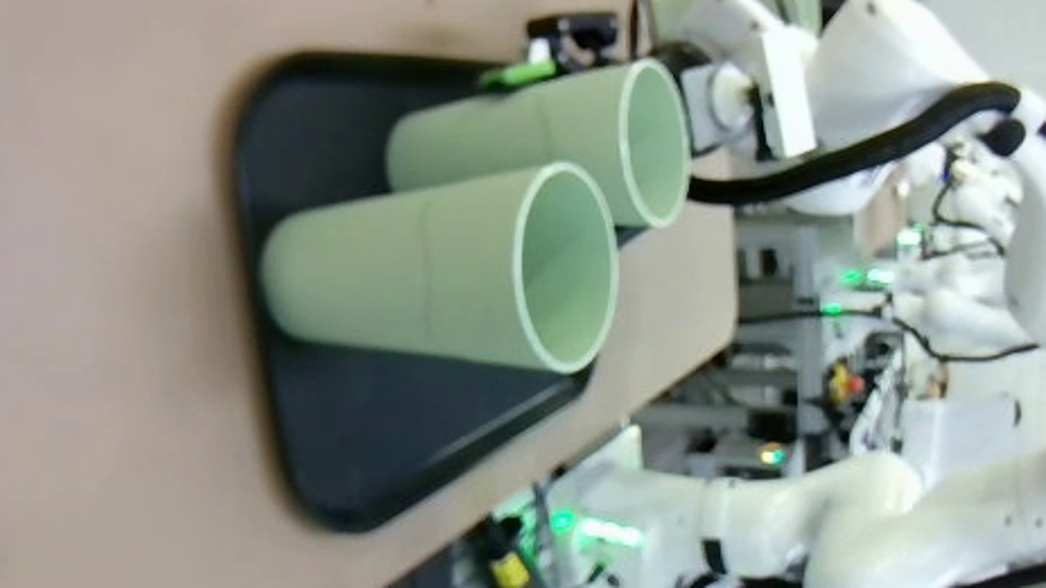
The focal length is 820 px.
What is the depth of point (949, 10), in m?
4.091
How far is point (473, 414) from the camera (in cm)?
55.3
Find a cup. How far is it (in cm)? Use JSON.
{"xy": [493, 267], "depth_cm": 30.6}
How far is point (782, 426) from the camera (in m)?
2.724
